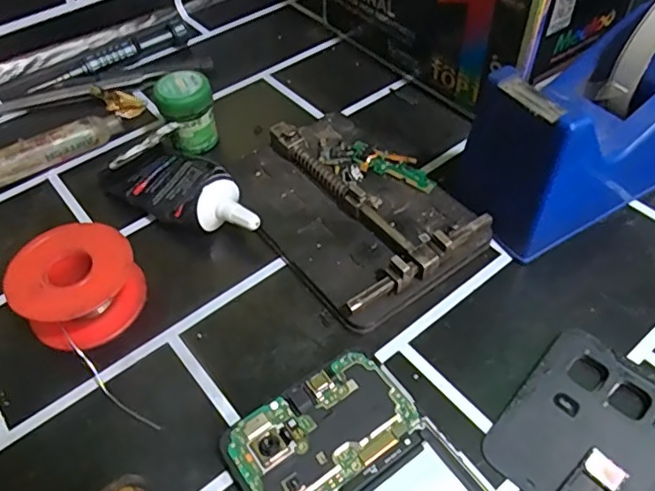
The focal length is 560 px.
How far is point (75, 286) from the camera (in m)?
0.239
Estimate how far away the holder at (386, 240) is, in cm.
29.0
